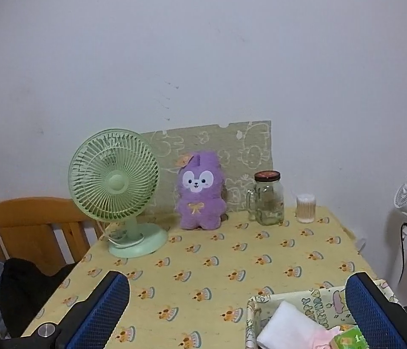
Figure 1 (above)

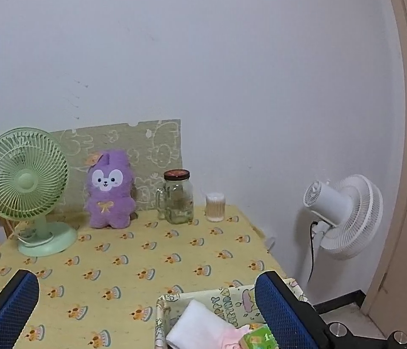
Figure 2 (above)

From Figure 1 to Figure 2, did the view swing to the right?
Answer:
yes
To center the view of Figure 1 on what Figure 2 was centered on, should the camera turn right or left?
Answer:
right
